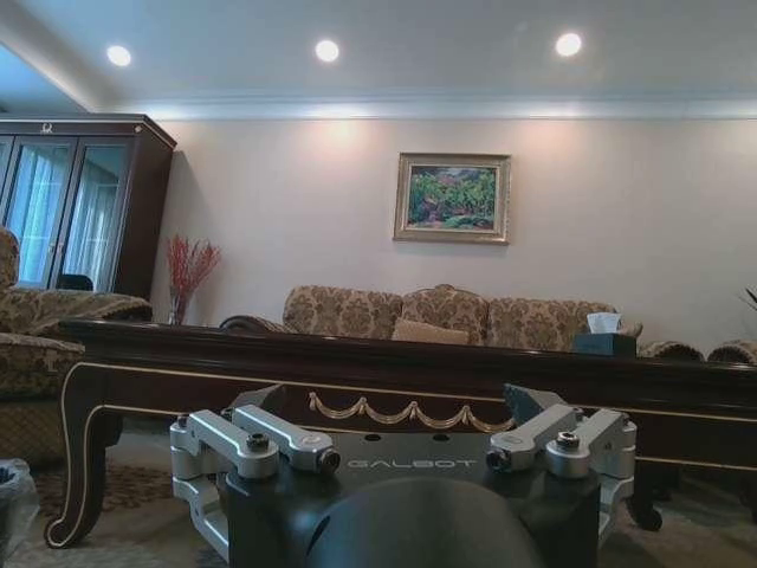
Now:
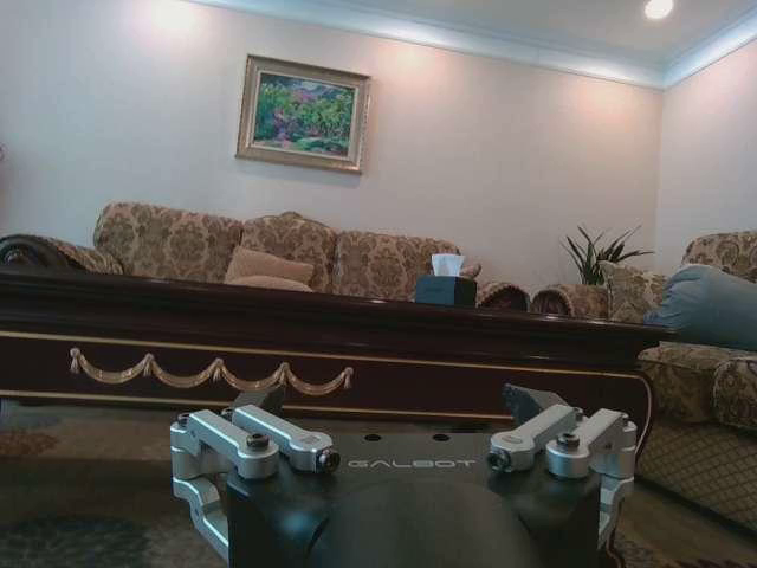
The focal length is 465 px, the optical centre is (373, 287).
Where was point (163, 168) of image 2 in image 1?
[334, 255]
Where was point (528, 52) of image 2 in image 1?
[673, 108]
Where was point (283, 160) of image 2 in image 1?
[434, 238]
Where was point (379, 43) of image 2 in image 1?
[516, 124]
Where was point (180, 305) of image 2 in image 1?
[385, 359]
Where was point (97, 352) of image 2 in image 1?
[328, 394]
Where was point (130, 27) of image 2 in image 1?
[308, 147]
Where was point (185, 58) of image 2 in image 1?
[349, 163]
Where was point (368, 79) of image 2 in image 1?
[508, 158]
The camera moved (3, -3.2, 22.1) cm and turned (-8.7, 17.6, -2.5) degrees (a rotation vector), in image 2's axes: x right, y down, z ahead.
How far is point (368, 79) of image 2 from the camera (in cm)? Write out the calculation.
In image 1: (508, 158)
Lens distortion: small
Without the rotation = (508, 158) rotated by (8.7, -17.6, 2.5) degrees = (372, 88)
Disparity in y = 88 - 79 = 9 px, too small to triangulate
Depth ≈ 301.4 cm
